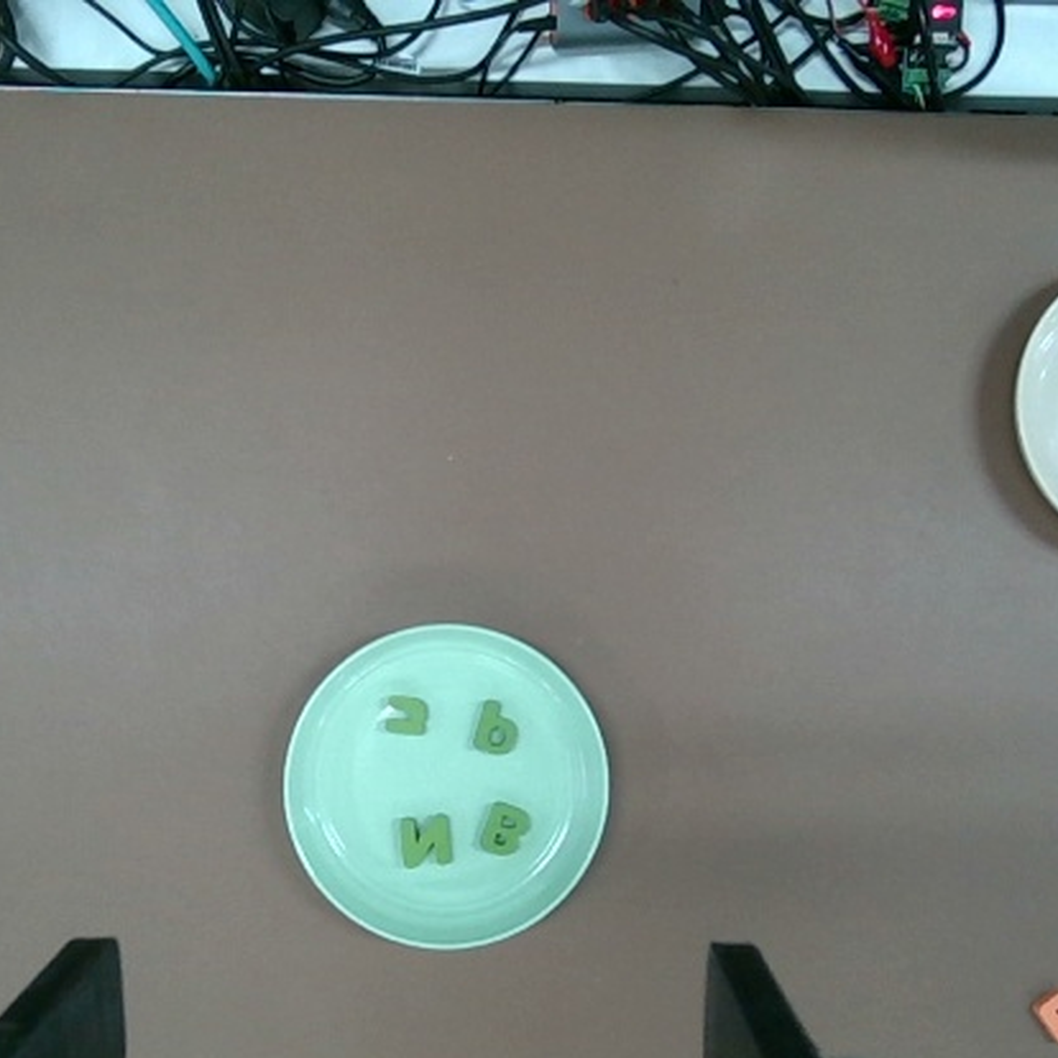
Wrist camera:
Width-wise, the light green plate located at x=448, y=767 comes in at 7.8 in.
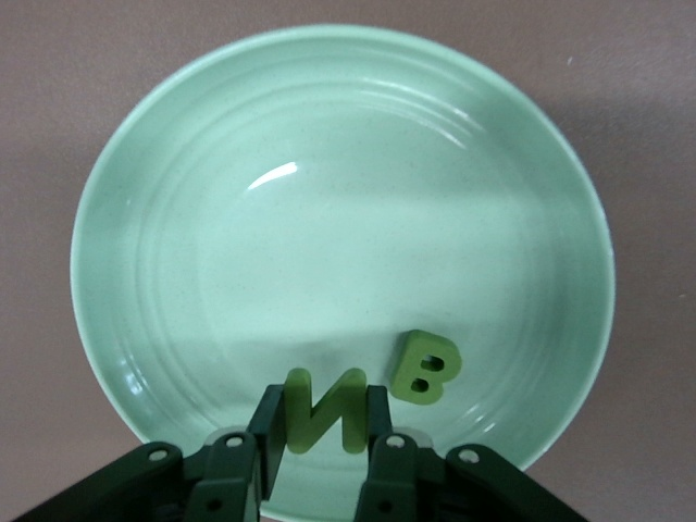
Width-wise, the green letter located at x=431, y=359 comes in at 0.9 in.
